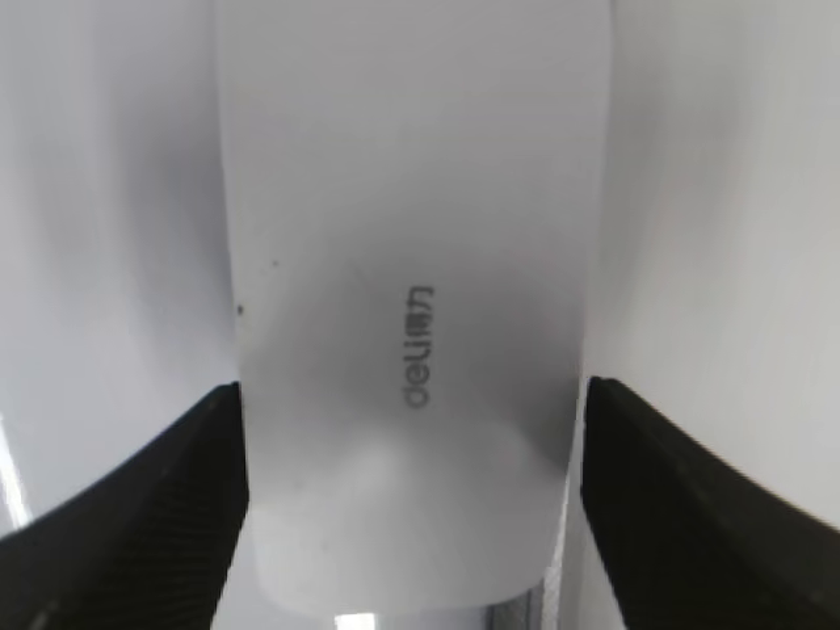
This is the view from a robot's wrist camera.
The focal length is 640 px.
Current distance from fingertips to the eraser at 414,236?

Distance from the claw tips to the eraser at 414,236 is estimated at 1.5 inches.

